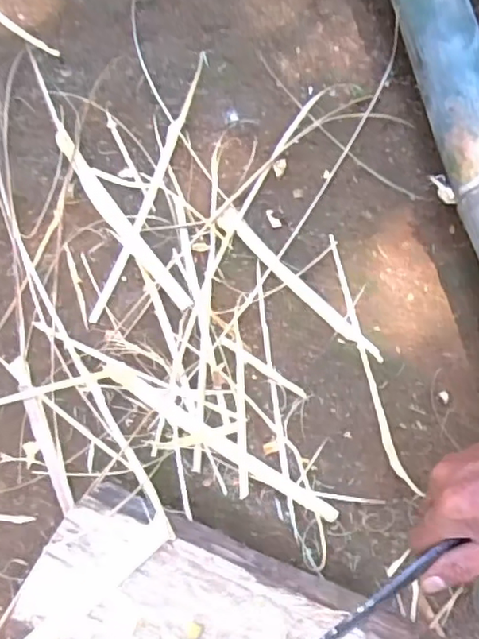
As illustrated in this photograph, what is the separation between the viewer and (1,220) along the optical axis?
67.6 cm

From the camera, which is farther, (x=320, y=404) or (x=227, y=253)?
(x=227, y=253)

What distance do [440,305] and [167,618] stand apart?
407 millimetres

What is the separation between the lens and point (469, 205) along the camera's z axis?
0.59 metres

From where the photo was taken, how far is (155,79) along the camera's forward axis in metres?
0.77

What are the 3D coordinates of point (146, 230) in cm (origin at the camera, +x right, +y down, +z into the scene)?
(-10.1, -9.8, 67.3)

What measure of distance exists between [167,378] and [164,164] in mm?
255

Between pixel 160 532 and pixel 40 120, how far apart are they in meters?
0.50

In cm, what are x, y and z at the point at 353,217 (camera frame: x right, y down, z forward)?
(12.8, -11.5, 69.2)

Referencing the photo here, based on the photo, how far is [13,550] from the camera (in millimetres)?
574

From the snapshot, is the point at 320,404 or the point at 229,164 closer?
the point at 320,404

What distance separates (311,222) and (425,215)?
13.0 centimetres

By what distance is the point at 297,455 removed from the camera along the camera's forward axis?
59.3 cm

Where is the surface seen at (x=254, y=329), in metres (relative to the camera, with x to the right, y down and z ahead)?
(0.016, 0.010, 0.648)

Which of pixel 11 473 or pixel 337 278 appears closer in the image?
pixel 11 473

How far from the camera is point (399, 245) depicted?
0.69 meters

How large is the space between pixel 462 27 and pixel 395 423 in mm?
405

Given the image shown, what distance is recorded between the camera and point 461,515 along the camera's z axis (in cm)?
35.9

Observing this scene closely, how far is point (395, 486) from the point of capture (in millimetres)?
583

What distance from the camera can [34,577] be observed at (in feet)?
1.45

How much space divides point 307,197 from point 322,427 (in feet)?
0.86
